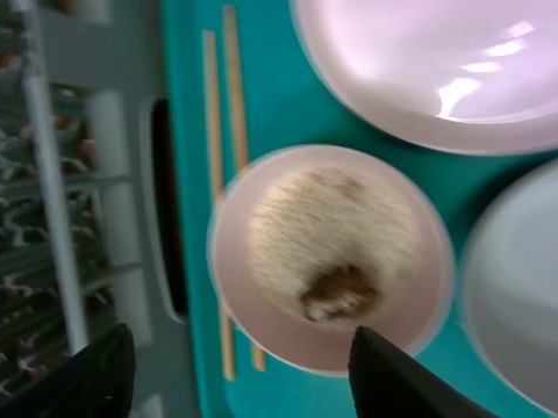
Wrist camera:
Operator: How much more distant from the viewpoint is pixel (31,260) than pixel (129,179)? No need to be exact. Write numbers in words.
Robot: nine centimetres
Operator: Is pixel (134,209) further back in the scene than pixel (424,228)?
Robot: yes
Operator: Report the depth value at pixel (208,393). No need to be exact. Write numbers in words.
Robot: twenty-seven centimetres
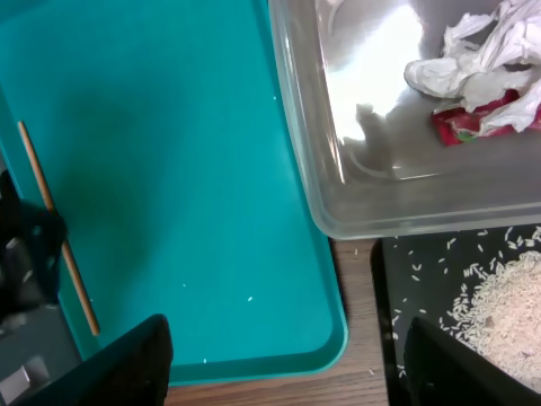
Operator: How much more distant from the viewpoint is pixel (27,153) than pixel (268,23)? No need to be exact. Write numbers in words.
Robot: nine centimetres
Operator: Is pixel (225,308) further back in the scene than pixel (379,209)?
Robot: yes
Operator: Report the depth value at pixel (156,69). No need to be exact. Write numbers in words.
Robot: thirty-three centimetres
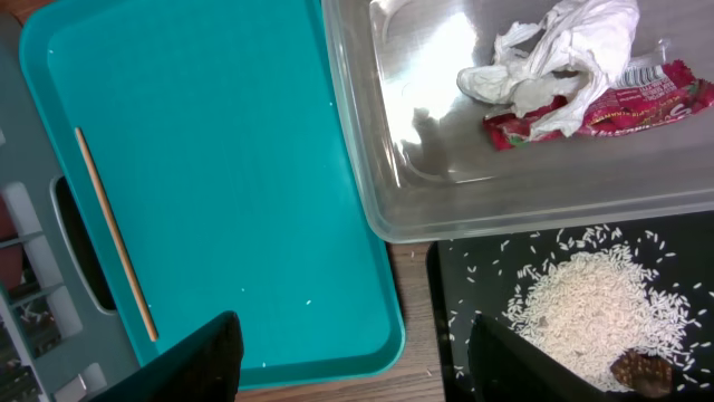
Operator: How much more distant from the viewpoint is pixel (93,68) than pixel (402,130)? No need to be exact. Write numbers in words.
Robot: five centimetres
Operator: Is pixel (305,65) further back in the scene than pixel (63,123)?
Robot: no
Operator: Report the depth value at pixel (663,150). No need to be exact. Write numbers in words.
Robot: twenty-six centimetres
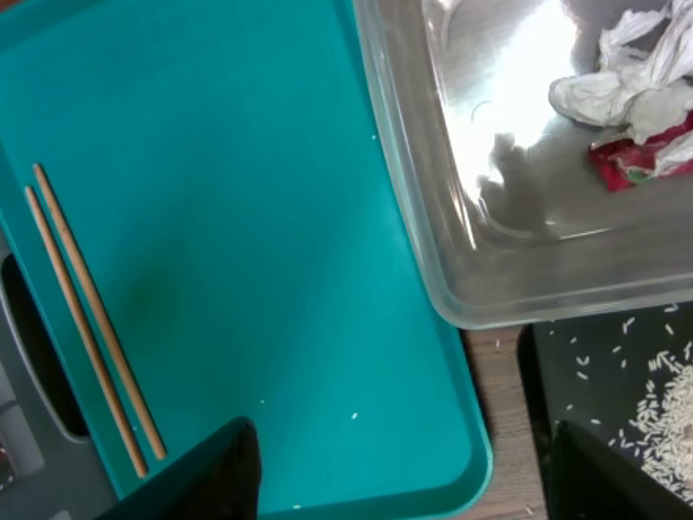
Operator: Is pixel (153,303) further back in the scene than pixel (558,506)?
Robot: yes
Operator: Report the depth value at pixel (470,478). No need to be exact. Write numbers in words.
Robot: thirty-four centimetres
